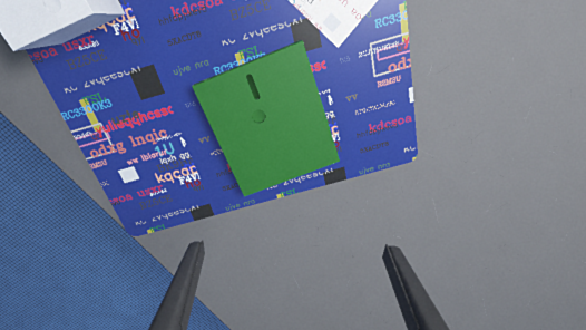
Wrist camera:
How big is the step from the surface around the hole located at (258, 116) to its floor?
approx. 3 mm
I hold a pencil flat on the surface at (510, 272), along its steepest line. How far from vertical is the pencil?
approx. 90 degrees
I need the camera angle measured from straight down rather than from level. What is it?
approx. 25 degrees
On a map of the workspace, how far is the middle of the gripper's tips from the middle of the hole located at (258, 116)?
approx. 7 mm
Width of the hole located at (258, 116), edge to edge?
approx. 14 mm
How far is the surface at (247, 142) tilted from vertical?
approx. 90 degrees
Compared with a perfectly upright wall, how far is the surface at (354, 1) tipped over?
approx. 90 degrees
